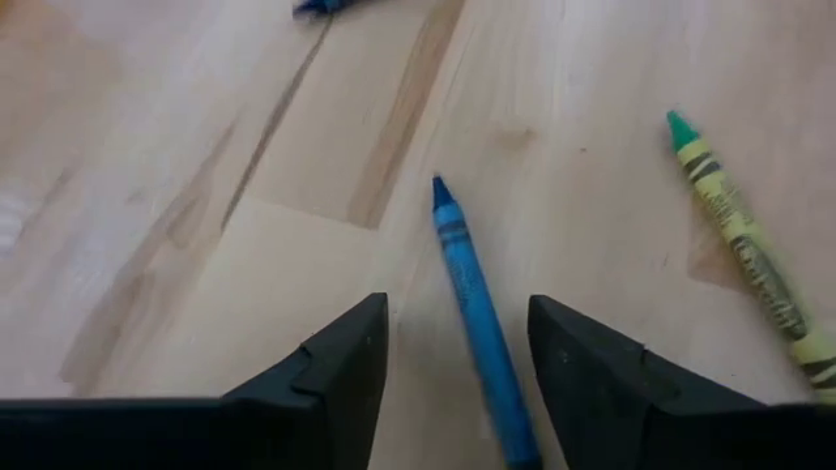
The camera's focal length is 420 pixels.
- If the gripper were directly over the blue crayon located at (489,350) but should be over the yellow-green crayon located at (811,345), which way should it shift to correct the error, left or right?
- Right
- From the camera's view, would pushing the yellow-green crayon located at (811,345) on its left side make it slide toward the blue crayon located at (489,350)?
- No
